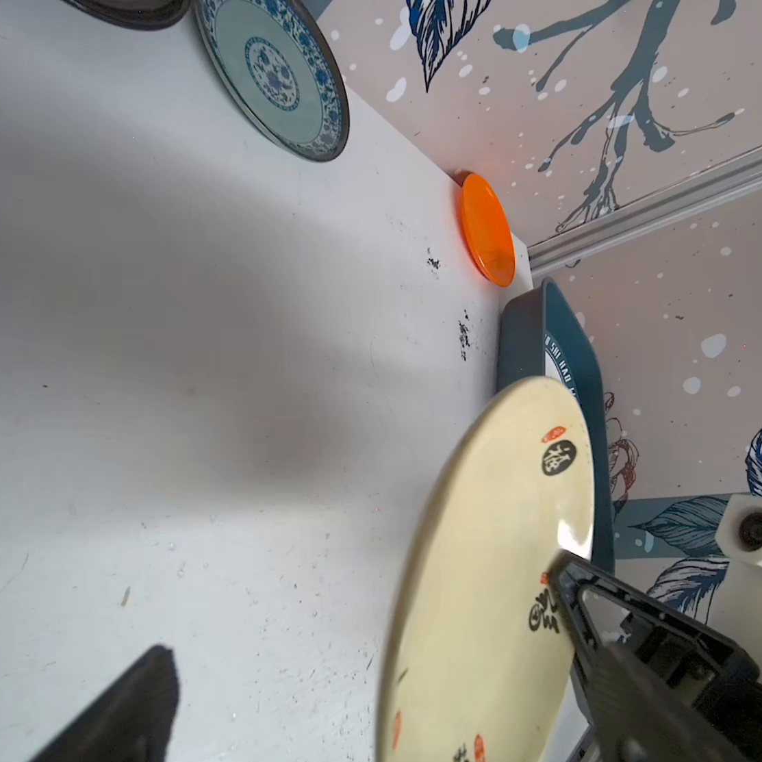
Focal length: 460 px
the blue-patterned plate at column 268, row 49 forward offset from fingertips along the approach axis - 39.7 cm.
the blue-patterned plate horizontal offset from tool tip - Left: 8.7 cm.
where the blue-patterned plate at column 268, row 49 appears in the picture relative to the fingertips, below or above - Above.
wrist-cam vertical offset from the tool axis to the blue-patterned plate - Up: 15.9 cm.
